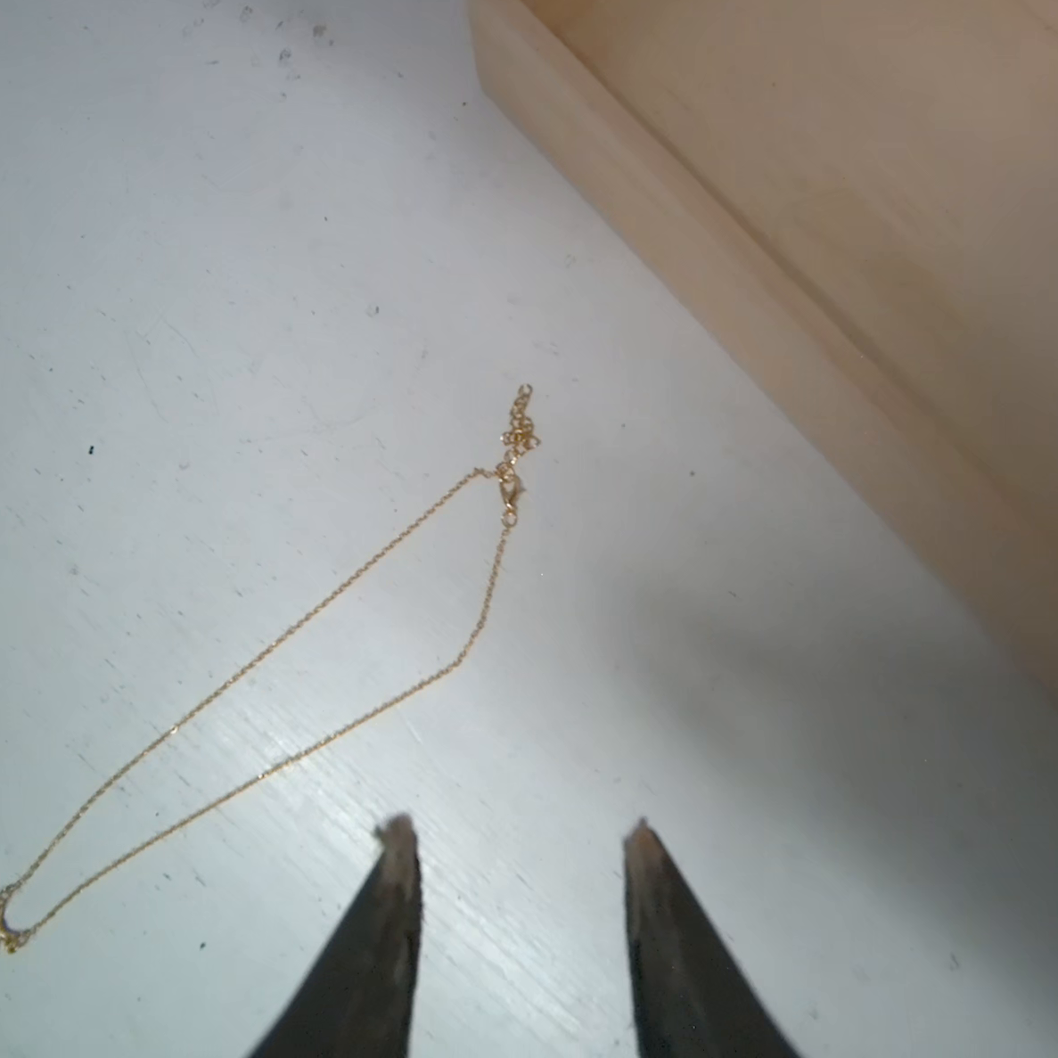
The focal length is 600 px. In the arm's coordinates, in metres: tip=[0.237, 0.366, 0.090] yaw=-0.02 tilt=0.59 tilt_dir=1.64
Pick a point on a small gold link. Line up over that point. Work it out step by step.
Small gold link: at (521, 439)
Going straight down, the gripper lands at: (533, 740)
Error right in the image ≈ -0.004 m
Error up in the image ≈ 0.086 m
Image right, in the arm's axes = (cos(yaw), sin(yaw)) = (cos(-0.02), sin(-0.02)) = (1.000, -0.020)
Image up, in the arm's axes = (-sin(yaw), cos(yaw)) = (0.020, 1.000)
Move = error right · image right + error up · image up = -0.004 · (1.000, -0.020) + 0.086 · (0.020, 1.000) = (-0.002, 0.086) m
Target = tip + move = (0.237, 0.366) + (-0.002, 0.086) = (0.235, 0.452) m
Distance to move = √((-0.002)² + 0.086²) = 0.086 m
Lined up before the move (within 0.02 m)? 0.086 ≥ 0.02, so no
